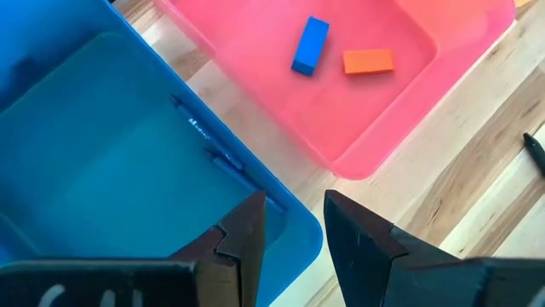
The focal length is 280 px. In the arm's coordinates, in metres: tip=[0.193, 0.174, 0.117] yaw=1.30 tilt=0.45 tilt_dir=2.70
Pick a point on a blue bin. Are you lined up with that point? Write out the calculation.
Blue bin: at (116, 188)
Spot straight below the gripper: (276, 193)
Offset right in the picture ≈ -0.133 m
Offset up in the picture ≈ 0.005 m
Picture right, in the arm's axes = (cos(yaw), sin(yaw)) = (cos(1.30), sin(1.30)) = (0.267, 0.964)
Picture up, in the arm's axes = (-sin(yaw), cos(yaw)) = (-0.964, 0.267)
Move = offset right · picture right + offset up · picture up = -0.133 · (0.267, 0.964) + 0.005 · (-0.964, 0.267) = (-0.040, -0.127) m
New position = tip + move = (0.193, 0.174) + (-0.040, -0.127) = (0.153, 0.047) m
Length of the move = √((-0.040)² + (-0.127)²) = 0.133 m
Lined up (within 0.02 m)? 0.133 ≥ 0.02, so no
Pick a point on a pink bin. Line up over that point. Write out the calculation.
Pink bin: at (349, 115)
Spot straight below the gripper: (276, 193)
Offset right in the picture ≈ 0.068 m
Offset up in the picture ≈ 0.070 m
Picture right, in the arm's axes = (cos(yaw), sin(yaw)) = (cos(1.30), sin(1.30)) = (0.267, 0.964)
Picture up, in the arm's axes = (-sin(yaw), cos(yaw)) = (-0.964, 0.267)
Move = offset right · picture right + offset up · picture up = 0.068 · (0.267, 0.964) + 0.070 · (-0.964, 0.267) = (-0.049, 0.084) m
New position = tip + move = (0.193, 0.174) + (-0.049, 0.084) = (0.144, 0.258) m
Length of the move = √((-0.049)² + 0.084²) = 0.097 m
Lined up before moving (within 0.02 m)? 0.097 ≥ 0.02, so no
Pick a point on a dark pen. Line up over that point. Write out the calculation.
Dark pen: at (532, 145)
Spot straight below the gripper: (276, 193)
Offset right in the picture ≈ 0.248 m
Offset up in the picture ≈ 0.043 m
Picture right, in the arm's axes = (cos(yaw), sin(yaw)) = (cos(1.30), sin(1.30)) = (0.267, 0.964)
Picture up, in the arm's axes = (-sin(yaw), cos(yaw)) = (-0.964, 0.267)
Move = offset right · picture right + offset up · picture up = 0.248 · (0.267, 0.964) + 0.043 · (-0.964, 0.267) = (0.025, 0.251) m
New position = tip + move = (0.193, 0.174) + (0.025, 0.251) = (0.218, 0.425) m
Length of the move = √(0.025² + 0.251²) = 0.252 m
Lined up before moving (within 0.02 m)? 0.252 ≥ 0.02, so no
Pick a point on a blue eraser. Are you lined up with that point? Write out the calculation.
Blue eraser: at (315, 33)
Spot straight below the gripper: (276, 193)
Offset right in the picture ≈ 0.035 m
Offset up in the picture ≈ 0.139 m
Picture right, in the arm's axes = (cos(yaw), sin(yaw)) = (cos(1.30), sin(1.30)) = (0.267, 0.964)
Picture up, in the arm's axes = (-sin(yaw), cos(yaw)) = (-0.964, 0.267)
Move = offset right · picture right + offset up · picture up = 0.035 · (0.267, 0.964) + 0.139 · (-0.964, 0.267) = (-0.125, 0.071) m
New position = tip + move = (0.193, 0.174) + (-0.125, 0.071) = (0.068, 0.245) m
Length of the move = √((-0.125)² + 0.071²) = 0.144 m
Lined up (within 0.02 m)? 0.144 ≥ 0.02, so no
